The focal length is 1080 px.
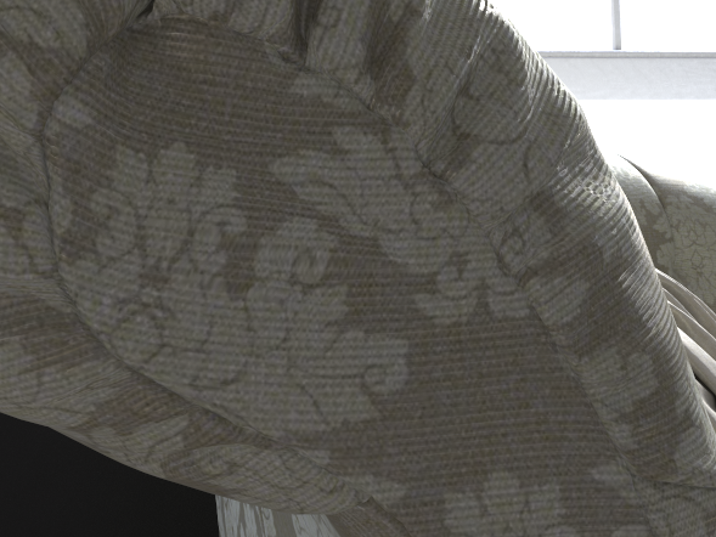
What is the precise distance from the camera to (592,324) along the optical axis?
40 centimetres

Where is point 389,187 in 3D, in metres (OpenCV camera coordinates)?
(0.01, -0.03, 0.37)

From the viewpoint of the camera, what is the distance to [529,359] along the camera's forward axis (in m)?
0.39

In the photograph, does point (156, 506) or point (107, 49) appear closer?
point (107, 49)

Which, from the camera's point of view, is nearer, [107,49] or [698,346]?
[107,49]

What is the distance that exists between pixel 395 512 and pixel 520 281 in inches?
3.6

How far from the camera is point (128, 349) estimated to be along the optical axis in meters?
0.35

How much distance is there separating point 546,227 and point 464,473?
0.09 metres

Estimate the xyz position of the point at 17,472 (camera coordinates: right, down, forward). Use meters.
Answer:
(-0.62, 0.37, 1.90)

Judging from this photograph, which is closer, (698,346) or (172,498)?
(698,346)

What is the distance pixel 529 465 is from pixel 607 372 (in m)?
0.04

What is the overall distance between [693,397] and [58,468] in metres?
1.67

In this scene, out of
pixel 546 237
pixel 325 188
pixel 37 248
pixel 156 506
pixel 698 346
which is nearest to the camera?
pixel 37 248

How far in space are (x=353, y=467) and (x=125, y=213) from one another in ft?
0.38

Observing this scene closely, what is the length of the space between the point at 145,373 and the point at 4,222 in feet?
0.22

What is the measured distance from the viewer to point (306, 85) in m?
0.37

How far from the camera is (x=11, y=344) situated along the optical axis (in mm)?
339

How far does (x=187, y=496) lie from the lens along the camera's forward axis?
1985 millimetres

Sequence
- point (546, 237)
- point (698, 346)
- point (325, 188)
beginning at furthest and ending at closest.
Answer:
point (698, 346) → point (546, 237) → point (325, 188)

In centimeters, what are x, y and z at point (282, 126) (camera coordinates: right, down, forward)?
(-3, -5, 37)

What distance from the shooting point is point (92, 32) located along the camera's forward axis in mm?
333

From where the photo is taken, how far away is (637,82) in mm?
2245

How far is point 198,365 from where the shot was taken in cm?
35
